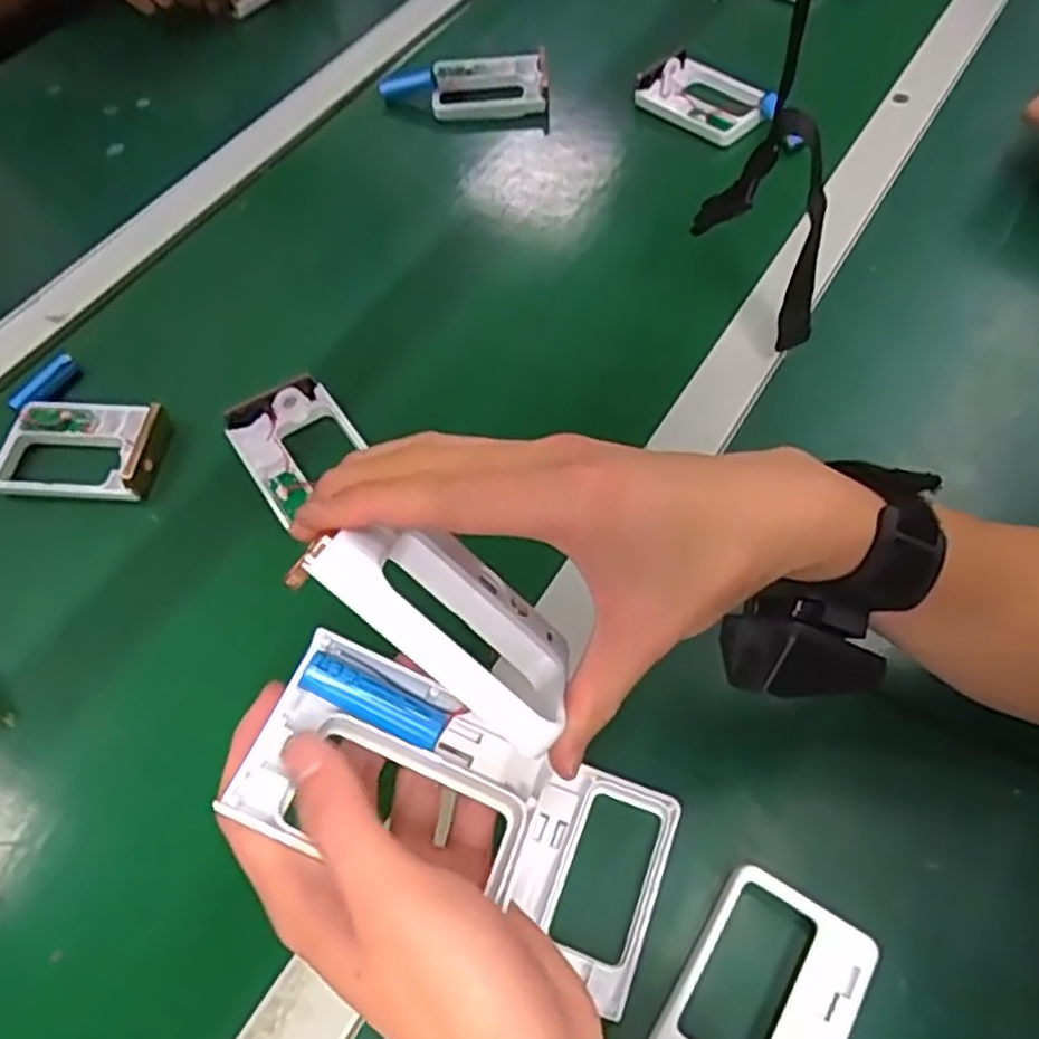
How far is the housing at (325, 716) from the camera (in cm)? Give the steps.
Edge pixels: (260, 730), (519, 853)
Actual size ≈ 9.4 cm
Size in pixels = √((519 - 260)² + (853 - 730)²) = 287 px
Focal length ≈ 840 px
Depth = focal length × actual size / size in pixels = 840 × 9.4 / 287 = 27.5 cm
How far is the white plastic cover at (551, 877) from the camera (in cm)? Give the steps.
Edge pixels: (669, 795), (604, 1019)
Actual size ≈ 10.4 cm
Size in pixels = √((669 - 604)² + (1019 - 795)²) = 233 px
Depth = focal length × actual size / size in pixels = 840 × 10.4 / 233 = 37.5 cm
